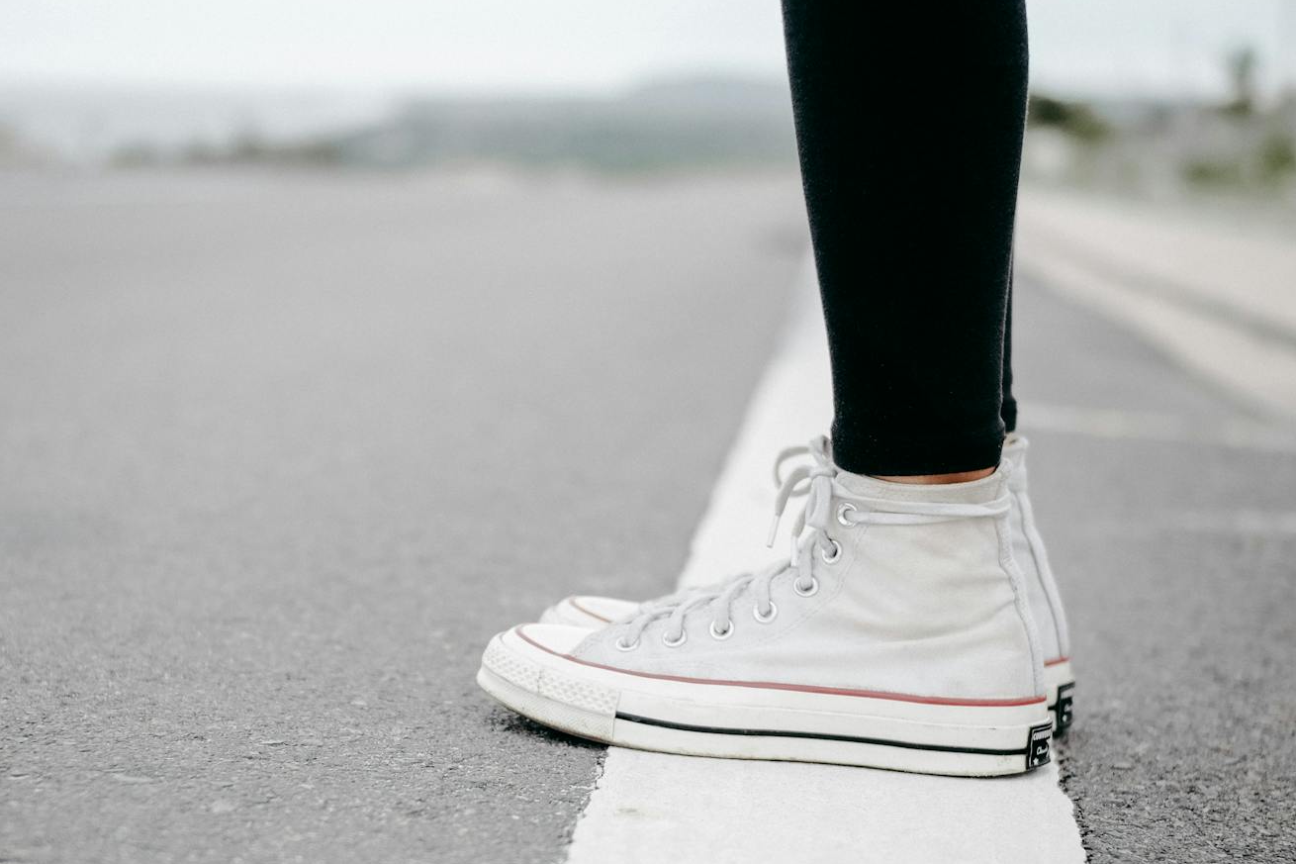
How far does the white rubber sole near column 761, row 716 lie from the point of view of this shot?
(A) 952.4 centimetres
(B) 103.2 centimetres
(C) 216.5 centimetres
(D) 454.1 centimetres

B

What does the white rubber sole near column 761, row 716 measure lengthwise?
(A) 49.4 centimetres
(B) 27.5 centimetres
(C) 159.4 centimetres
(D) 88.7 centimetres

B

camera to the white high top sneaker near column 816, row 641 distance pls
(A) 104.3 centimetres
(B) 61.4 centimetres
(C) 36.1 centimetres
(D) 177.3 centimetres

A

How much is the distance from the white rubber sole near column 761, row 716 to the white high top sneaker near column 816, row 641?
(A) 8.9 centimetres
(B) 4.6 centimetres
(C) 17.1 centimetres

B

